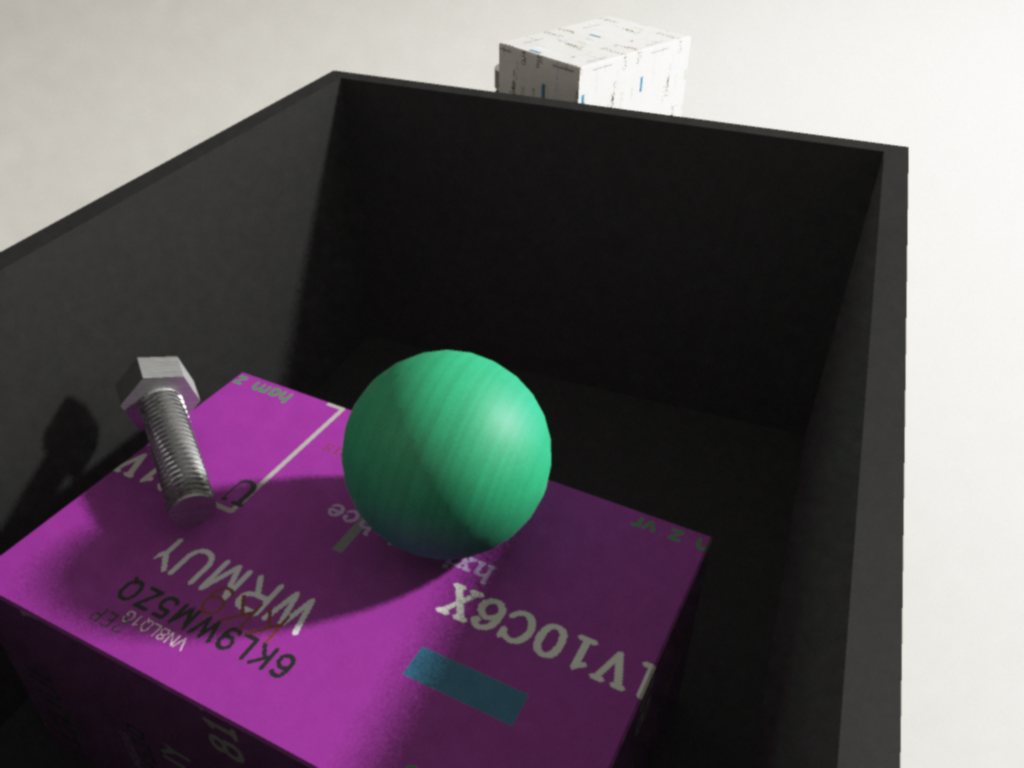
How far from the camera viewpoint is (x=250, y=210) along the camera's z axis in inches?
16.41

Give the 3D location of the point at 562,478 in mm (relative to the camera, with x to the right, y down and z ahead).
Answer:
(27, 50, 457)

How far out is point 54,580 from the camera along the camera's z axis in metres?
0.28

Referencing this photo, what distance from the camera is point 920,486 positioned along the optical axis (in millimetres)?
460

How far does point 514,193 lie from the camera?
0.47m

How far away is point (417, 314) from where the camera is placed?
54.0 centimetres

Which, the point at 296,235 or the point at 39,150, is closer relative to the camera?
the point at 296,235

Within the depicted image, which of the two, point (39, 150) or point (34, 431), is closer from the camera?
point (34, 431)

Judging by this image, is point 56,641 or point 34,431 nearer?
point 56,641

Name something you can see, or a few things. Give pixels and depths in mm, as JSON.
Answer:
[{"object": "bolt", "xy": [169, 434], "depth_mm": 307}]

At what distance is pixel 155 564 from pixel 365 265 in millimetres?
285

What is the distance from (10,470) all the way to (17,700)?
0.327ft

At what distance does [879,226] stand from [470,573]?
0.660ft

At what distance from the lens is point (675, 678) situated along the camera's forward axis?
0.32 metres

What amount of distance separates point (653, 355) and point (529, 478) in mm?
253

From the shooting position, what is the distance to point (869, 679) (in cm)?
16.7

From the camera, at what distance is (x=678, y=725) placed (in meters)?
0.34

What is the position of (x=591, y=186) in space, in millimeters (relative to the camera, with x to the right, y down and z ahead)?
(42, -103, 449)
